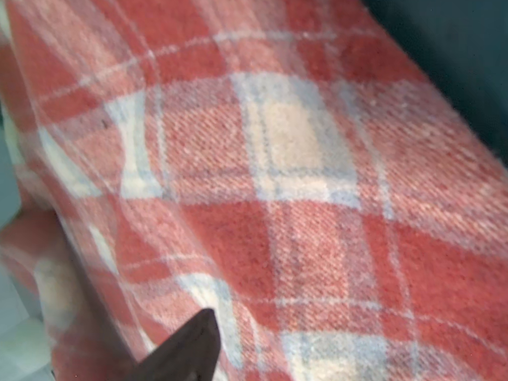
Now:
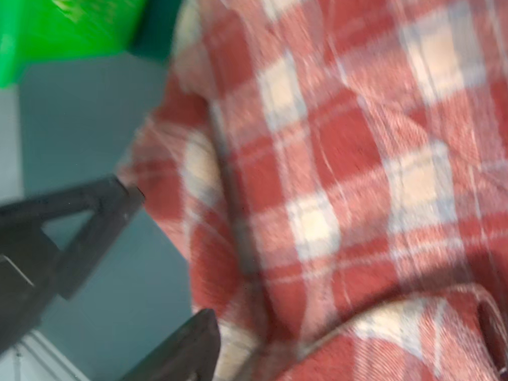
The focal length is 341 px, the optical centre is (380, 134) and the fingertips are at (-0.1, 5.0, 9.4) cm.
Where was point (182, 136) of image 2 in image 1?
[29, 264]
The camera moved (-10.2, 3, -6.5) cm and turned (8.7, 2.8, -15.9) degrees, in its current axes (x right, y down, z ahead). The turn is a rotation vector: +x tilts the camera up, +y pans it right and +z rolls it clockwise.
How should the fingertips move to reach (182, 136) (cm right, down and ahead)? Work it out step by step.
Match in image 1: (29, 264)
Lens distortion: small
With the camera's turn undone = (29, 264) rotated by (-8.7, -2.8, 15.9) degrees = (-60, 217)
Disparity in x = -60 - 182 = -242 px
Pixels from centre = -60 - 380 = -440 px
Depth = (focal length * move right - pixels from centre * move ahead) / disparity = (341 * (-10.2) - (-440) * (-6.5)) / (-242) = (-3478.2 - 2860) / (-242) = -6338.2 / (-242) = 26.2 cm
Right of the camera = (x - centre x) * depth / focal length = (182 - 380) * 26.2 / 341 = -15.2 cm
Down from the camera = (y - centre y) * depth / focal length = (136 - 134) * 26.2 / 341 = 0.2 cm
From the fingertips = (right, down, depth) - fingertips = (-15.2, 0.2, 26.2) - (-0.1, 5.0, 9.4) = (-15.1, -4.8, 16.8) cm
Between the fingers? no
